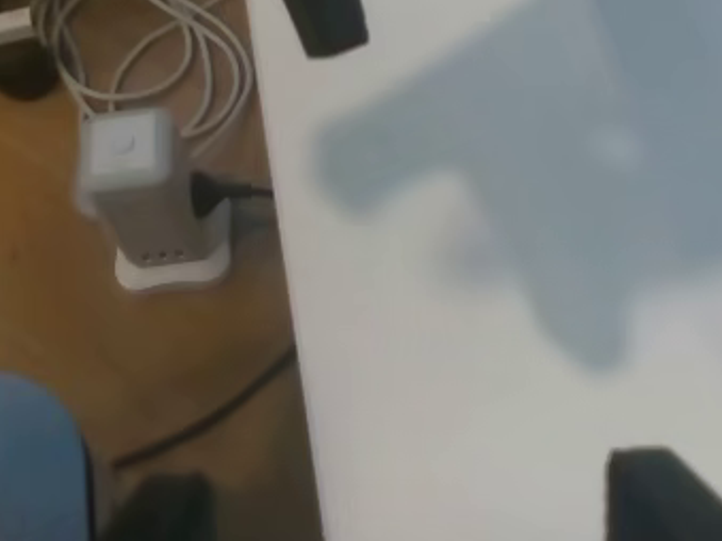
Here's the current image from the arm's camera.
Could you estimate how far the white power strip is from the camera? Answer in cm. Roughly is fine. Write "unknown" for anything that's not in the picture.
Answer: Roughly 111 cm.
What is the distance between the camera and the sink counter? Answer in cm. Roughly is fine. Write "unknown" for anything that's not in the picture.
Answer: unknown
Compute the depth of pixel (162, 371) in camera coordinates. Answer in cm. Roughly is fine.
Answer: Estimated at 117 cm.
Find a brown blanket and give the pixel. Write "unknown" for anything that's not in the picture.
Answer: unknown
